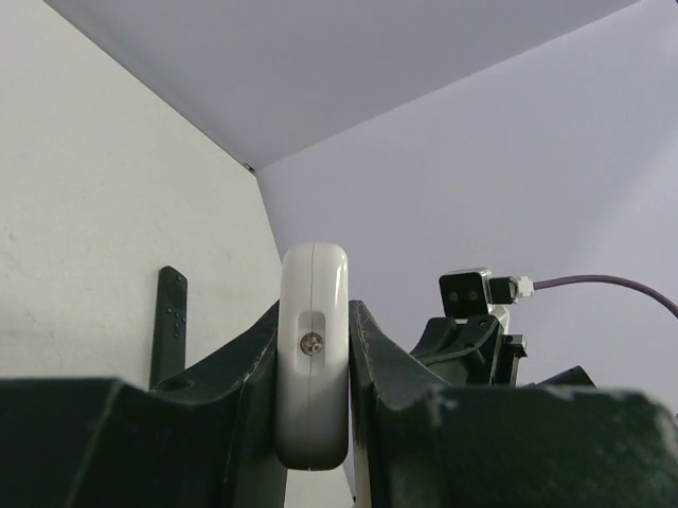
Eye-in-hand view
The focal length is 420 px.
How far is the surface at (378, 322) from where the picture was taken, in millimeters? 849 mm
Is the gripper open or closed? The gripper is closed around a white object.
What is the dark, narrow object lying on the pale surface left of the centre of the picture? It is a black remote control.
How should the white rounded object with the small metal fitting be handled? Gently, without knocking the metal fitting
